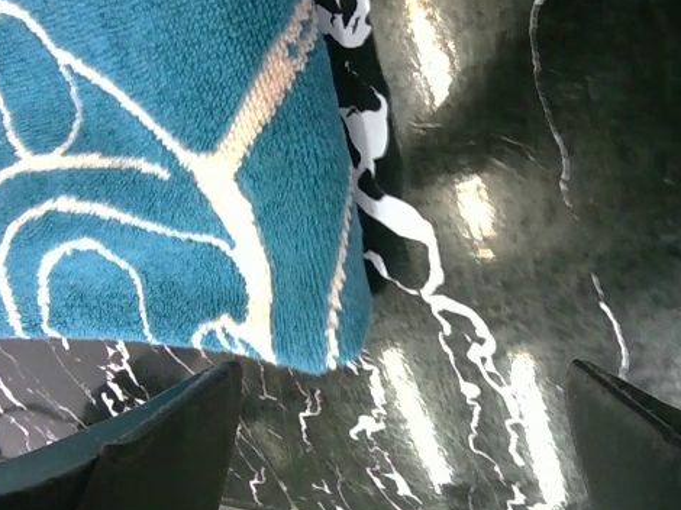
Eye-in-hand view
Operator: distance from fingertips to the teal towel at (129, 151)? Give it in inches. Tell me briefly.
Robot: The teal towel at (129, 151) sits 3.8 inches from the gripper's fingertips.
